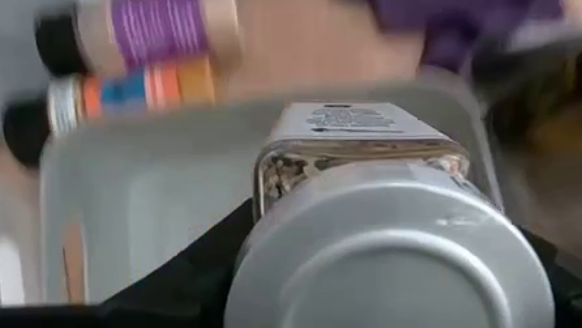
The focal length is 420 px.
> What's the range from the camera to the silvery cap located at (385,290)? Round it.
0.06 m.
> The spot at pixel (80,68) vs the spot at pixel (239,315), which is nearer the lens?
The spot at pixel (239,315).
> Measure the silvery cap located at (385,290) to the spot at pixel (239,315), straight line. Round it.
0.02 m.
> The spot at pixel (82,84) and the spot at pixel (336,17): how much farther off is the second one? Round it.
0.05 m.
